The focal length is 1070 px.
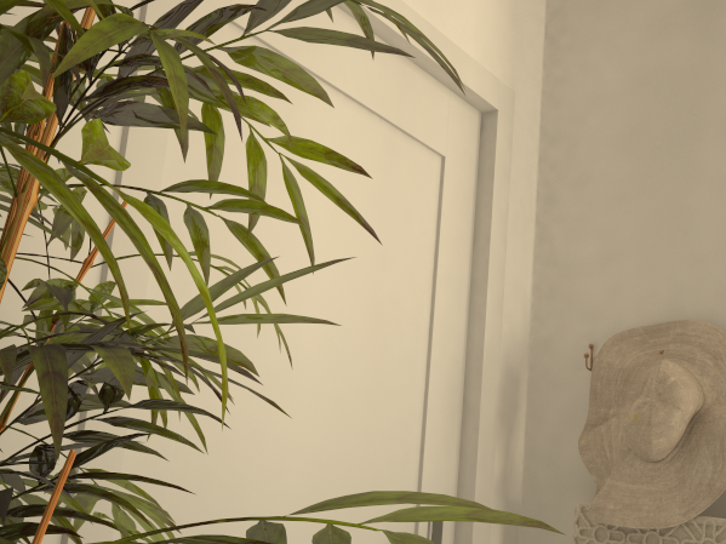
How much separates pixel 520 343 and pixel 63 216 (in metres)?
1.37

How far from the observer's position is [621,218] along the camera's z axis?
2118 mm

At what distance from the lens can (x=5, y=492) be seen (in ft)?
2.15

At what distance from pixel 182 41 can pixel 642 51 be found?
172 centimetres

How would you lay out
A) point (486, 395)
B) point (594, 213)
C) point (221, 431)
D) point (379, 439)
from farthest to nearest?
point (594, 213) → point (486, 395) → point (379, 439) → point (221, 431)

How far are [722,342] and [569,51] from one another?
75 cm

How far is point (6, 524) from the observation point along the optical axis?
2.47ft

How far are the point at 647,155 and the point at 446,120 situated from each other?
16.6 inches

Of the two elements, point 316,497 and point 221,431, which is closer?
point 221,431

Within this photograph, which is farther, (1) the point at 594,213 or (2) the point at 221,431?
(1) the point at 594,213

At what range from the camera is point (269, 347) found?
1.59m

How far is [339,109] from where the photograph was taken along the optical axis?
1779 millimetres

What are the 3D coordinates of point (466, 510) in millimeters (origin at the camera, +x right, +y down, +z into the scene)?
(63, 145, 648)

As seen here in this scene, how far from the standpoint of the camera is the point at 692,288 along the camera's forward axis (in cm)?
199

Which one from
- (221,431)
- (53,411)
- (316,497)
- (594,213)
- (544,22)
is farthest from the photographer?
(544,22)

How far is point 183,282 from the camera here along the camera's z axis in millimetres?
1451

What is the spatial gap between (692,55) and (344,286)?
0.90 m

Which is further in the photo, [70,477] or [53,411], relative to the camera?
[70,477]

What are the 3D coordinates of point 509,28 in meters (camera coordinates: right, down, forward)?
(0.30, -0.50, 2.21)

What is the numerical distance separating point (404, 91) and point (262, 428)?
0.69 meters

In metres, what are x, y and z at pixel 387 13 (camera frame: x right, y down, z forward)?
(0.02, -0.19, 0.77)

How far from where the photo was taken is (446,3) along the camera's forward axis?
201 cm

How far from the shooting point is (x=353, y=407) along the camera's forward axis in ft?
5.72
